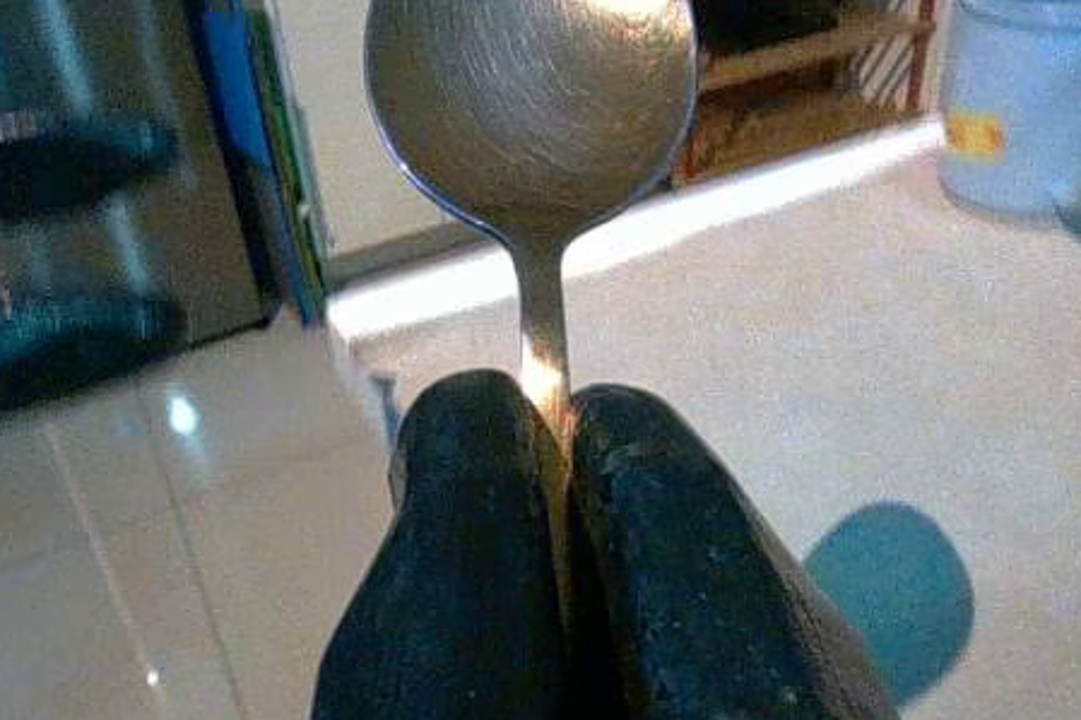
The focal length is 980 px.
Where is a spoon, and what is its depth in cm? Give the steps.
Pixel: (535, 27)
Endpoints: (430, 194), (695, 47)
Apparent size = √((695 − 430)² + (194 − 47)²) = 303 px
Actual size ≈ 3.9 cm
Depth = focal length × actual size / apparent size = 980 × 3.9 / 303 = 12.6 cm
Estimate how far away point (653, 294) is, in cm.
35.0
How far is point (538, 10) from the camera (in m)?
0.12
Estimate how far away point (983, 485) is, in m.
0.24
